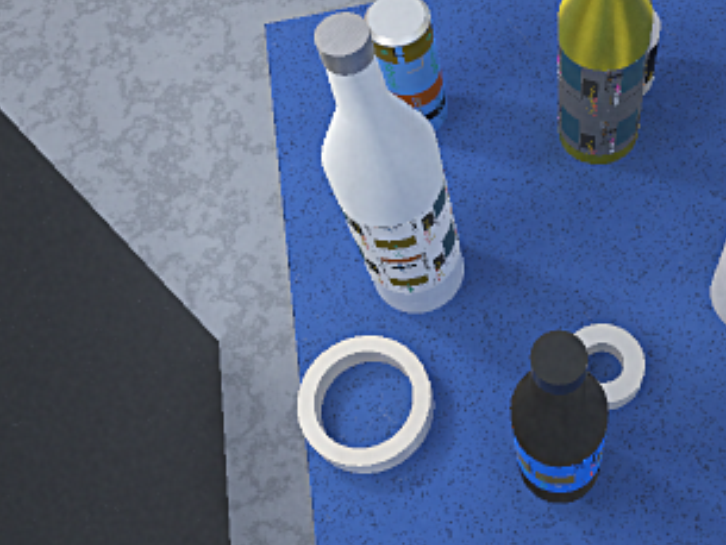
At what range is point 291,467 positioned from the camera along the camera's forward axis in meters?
1.480

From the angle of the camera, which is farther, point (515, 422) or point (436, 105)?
point (436, 105)

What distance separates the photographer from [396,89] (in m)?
0.750

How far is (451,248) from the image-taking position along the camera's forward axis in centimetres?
68.1

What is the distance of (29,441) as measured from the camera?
0.923m

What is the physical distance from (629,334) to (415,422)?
0.176 metres

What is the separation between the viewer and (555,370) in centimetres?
45.9

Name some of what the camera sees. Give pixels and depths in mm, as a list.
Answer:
- bottle [558,420]: 505 mm
- can [408,53]: 706 mm

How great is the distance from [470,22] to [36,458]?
1.943ft

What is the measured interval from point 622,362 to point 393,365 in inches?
7.04

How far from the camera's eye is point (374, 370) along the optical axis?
727 mm

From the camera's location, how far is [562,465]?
54.8 cm

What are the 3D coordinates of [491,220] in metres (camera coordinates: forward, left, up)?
(0.763, -0.109, 0.044)

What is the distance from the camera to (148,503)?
1172 millimetres

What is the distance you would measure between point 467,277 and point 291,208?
0.171m

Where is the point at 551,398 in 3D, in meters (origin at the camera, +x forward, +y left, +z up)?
(0.481, -0.101, -0.068)
